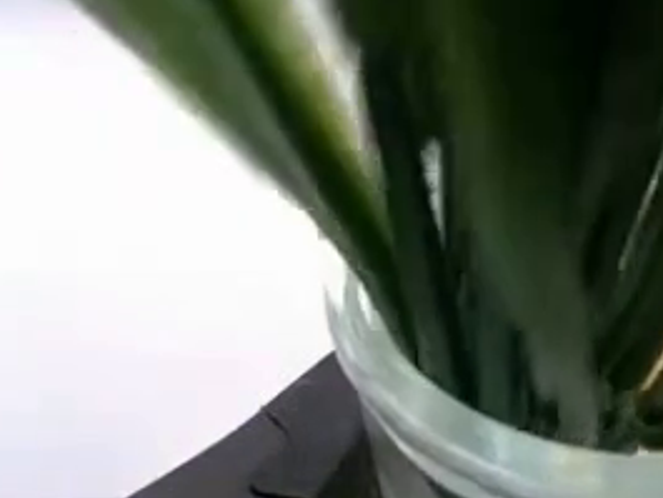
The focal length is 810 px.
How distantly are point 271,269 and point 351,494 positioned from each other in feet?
0.640

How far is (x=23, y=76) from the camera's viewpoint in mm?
333

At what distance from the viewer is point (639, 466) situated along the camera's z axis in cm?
6.5

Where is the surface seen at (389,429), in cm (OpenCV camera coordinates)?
(0.5, 1.6, 7.5)

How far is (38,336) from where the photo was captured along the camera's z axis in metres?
0.242

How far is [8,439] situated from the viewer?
0.219 meters

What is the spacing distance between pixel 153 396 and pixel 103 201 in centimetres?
8.2

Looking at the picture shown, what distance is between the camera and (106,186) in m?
0.288

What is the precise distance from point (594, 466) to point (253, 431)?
29 mm

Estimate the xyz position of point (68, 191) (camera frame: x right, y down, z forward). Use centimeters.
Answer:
(-8.4, -1.9, 28.5)

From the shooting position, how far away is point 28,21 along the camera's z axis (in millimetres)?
362

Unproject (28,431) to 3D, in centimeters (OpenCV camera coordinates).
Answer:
(-7.3, 4.5, 22.1)

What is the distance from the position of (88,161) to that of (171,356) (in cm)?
9.3

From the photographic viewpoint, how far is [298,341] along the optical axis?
0.793 feet

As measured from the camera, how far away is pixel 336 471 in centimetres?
6.6

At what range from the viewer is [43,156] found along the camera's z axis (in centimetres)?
29.8

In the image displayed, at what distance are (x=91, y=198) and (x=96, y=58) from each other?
0.086 m
